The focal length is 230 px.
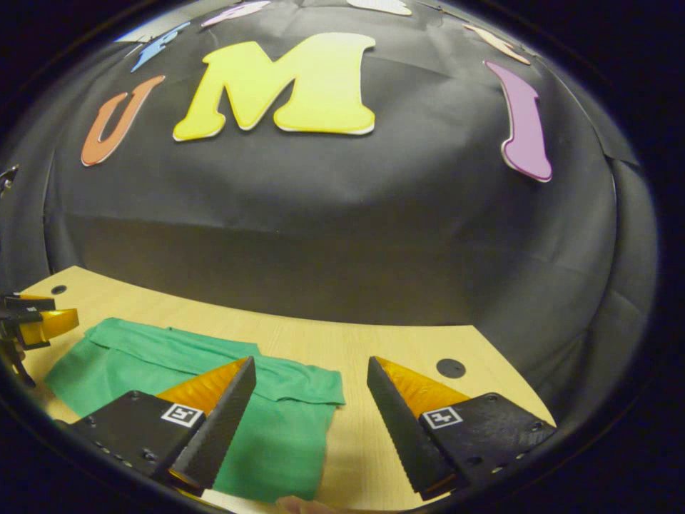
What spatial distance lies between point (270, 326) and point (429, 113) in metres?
0.474

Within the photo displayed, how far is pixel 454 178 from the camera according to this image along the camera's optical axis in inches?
11.32

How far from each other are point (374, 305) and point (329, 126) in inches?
13.18

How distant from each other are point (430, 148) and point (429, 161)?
0.023 meters

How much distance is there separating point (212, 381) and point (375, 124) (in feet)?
1.200

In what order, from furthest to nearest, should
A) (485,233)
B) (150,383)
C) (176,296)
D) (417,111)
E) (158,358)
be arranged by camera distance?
(176,296), (485,233), (417,111), (158,358), (150,383)

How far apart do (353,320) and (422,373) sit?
168 mm

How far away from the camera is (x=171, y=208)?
297 millimetres

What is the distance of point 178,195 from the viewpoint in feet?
0.961

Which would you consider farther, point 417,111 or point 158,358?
point 417,111

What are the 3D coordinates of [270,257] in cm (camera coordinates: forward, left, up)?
(33.8, 11.1, 0.0)

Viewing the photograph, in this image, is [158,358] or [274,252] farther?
[274,252]

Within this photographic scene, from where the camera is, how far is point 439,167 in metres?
0.283

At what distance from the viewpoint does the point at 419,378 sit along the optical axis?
108 millimetres

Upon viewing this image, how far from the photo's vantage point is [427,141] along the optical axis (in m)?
0.273

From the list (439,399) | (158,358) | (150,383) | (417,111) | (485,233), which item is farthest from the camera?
(485,233)

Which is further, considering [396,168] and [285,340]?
[285,340]

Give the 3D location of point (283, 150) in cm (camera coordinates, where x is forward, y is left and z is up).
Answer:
(28.6, 7.9, 17.4)

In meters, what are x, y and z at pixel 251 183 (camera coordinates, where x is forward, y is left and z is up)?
(0.295, 0.128, 0.123)

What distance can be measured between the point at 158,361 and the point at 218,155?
0.354 meters

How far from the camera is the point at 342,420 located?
0.648 ft

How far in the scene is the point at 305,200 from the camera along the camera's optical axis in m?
0.303

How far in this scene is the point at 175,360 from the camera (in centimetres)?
21.0
